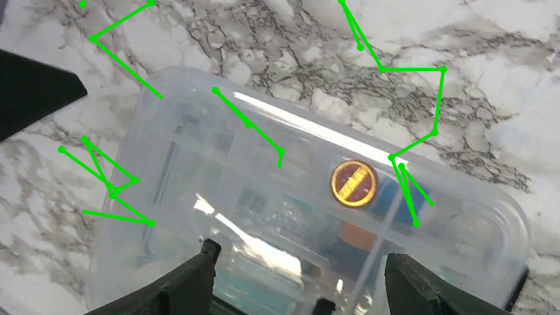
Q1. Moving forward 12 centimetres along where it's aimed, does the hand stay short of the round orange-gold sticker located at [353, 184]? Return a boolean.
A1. False

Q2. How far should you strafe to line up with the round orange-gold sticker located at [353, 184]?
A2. Right 2.6 centimetres

